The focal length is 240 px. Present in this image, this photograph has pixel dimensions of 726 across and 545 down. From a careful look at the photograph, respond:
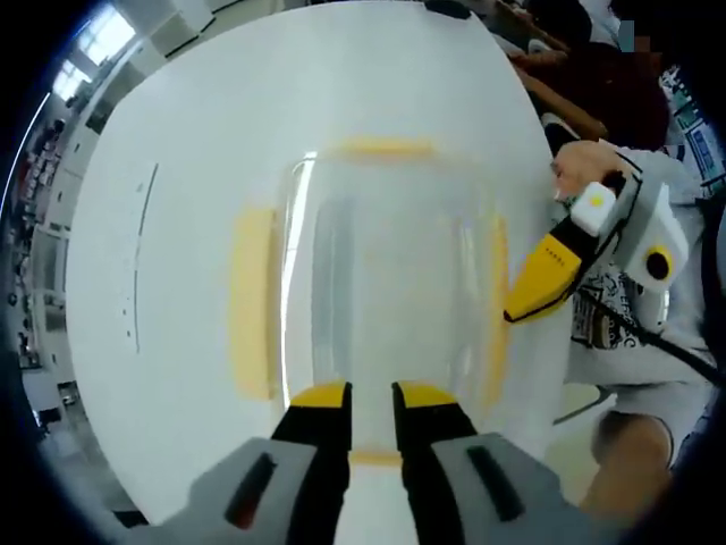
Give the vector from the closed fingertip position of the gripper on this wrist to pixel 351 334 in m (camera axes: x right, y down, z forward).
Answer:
(-0.014, 0.004, 0.082)

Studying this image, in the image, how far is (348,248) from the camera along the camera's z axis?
21.3 cm

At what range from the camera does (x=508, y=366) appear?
195 millimetres

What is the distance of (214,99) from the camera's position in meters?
0.248

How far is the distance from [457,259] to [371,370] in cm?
12.7

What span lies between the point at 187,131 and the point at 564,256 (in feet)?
1.540

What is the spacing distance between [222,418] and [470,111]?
46.8 centimetres

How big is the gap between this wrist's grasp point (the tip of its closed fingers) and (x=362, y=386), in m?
0.094

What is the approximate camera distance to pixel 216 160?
233mm

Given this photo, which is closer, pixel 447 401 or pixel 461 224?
pixel 447 401

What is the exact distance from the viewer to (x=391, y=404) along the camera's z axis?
0.650 feet

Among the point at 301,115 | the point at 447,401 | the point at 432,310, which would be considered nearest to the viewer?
the point at 447,401

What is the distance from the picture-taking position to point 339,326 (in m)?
0.207

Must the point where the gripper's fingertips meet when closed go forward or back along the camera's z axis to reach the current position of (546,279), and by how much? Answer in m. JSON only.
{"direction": "back", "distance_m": 0.022}

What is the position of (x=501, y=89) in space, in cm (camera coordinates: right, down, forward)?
(18.7, -25.8, 22.4)

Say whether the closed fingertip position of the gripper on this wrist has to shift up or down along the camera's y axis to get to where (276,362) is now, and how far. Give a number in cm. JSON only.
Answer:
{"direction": "down", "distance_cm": 3.7}

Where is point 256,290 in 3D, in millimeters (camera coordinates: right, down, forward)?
(-109, 17, 214)

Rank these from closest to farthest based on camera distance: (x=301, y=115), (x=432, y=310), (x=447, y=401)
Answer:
(x=447, y=401) < (x=432, y=310) < (x=301, y=115)

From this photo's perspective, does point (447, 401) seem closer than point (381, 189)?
Yes

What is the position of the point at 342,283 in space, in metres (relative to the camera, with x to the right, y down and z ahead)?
(-0.024, 0.010, 0.210)

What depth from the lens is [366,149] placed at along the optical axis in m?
0.221

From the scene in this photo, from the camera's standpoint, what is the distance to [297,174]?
0.731 feet

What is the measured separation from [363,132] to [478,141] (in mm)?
127

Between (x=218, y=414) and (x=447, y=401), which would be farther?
(x=218, y=414)

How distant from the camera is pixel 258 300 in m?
0.213

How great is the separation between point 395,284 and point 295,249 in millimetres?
97

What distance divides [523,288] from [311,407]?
119mm
